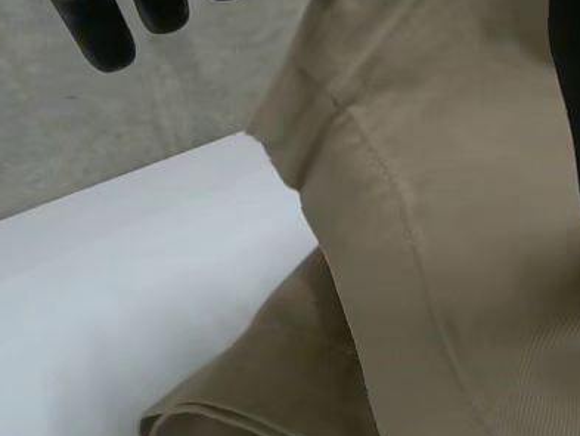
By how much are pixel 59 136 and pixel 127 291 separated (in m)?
0.292

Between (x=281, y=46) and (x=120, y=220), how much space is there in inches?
11.58

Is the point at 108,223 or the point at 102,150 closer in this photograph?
the point at 108,223

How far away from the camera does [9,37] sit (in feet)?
1.708

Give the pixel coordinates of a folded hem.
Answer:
(257,435)

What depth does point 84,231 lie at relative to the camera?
44.4cm

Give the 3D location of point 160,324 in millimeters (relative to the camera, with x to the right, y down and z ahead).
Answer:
(-62, 51, 286)

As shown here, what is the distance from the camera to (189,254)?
34.6 cm

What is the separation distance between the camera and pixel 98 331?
292 mm

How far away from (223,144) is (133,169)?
0.094 metres

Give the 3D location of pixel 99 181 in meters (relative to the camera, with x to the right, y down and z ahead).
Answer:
(-0.187, -0.037, 0.586)

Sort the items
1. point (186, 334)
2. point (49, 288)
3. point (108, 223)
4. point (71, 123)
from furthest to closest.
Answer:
point (71, 123)
point (108, 223)
point (49, 288)
point (186, 334)

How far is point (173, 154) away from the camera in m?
0.612

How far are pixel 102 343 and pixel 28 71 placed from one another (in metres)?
0.350

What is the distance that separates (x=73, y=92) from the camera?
55.5cm

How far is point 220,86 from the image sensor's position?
2.020ft

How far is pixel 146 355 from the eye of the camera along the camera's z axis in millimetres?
267

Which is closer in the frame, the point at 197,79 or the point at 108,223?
the point at 108,223
